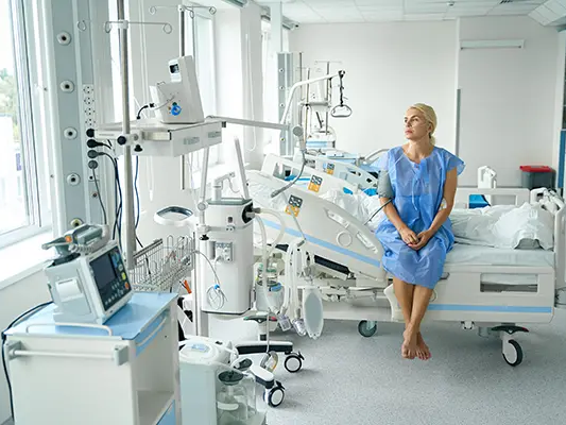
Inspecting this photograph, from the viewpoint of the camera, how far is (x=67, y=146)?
8.12 ft

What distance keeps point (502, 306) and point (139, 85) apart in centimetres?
254

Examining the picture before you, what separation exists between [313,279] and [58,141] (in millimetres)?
1645

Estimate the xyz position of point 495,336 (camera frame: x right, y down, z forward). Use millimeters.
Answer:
(1242, 724, 3776)

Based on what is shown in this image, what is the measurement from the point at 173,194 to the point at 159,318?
108 inches

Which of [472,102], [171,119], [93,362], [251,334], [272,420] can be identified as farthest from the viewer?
[472,102]

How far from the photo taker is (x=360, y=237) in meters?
3.62

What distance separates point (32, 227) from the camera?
11.8 ft

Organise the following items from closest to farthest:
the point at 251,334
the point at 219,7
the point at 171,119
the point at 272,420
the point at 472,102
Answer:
the point at 171,119, the point at 272,420, the point at 251,334, the point at 219,7, the point at 472,102

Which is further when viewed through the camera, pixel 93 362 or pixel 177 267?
pixel 177 267

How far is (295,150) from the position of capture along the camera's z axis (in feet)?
22.6

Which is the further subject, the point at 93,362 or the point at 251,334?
the point at 251,334

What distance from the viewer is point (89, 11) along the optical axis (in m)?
2.45

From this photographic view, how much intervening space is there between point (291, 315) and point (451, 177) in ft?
3.76

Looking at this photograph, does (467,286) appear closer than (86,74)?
No

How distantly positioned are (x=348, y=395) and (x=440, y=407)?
1.43 feet

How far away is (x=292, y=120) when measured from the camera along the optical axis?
7085 mm

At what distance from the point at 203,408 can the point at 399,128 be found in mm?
8170

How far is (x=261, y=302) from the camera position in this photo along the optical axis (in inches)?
120

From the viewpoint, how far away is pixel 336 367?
349 centimetres

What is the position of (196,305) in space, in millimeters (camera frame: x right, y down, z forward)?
(-389, 420, 2951)

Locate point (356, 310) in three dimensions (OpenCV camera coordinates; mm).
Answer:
(406, 544, 3593)

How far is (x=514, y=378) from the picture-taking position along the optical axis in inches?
131
